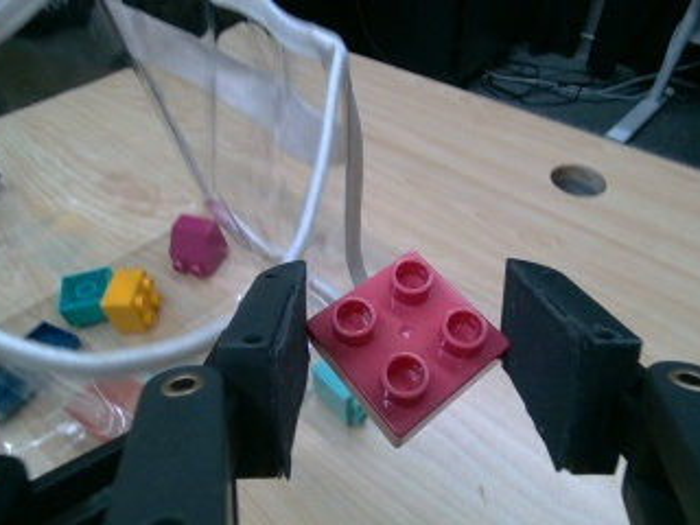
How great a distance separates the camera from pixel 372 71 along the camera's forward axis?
59.4 centimetres

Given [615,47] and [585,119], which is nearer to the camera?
[585,119]

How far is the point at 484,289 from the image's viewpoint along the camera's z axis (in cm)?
34.1

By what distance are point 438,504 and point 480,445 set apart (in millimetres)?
41

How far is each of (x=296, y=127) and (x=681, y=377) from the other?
0.185 m

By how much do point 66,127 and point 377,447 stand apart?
1.554 ft

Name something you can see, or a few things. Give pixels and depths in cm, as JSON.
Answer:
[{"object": "red four-stud brick", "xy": [405, 342], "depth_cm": 9.4}, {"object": "magenta brick", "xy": [197, 243], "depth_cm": 34.6}]

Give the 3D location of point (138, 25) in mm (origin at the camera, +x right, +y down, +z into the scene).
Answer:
(-118, -133, 268)

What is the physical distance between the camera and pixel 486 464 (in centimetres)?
25.6

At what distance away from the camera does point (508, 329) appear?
0.094 meters

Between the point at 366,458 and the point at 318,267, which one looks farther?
the point at 318,267

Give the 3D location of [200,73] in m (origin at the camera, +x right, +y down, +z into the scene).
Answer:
(-0.086, -0.109, 0.275)

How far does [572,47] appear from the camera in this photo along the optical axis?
6.742 ft

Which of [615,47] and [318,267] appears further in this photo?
[615,47]

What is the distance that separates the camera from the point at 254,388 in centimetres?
6.9

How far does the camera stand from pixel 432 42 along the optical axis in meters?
1.653

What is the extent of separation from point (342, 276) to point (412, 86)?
1.027 feet

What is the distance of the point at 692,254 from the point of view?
1.169 ft
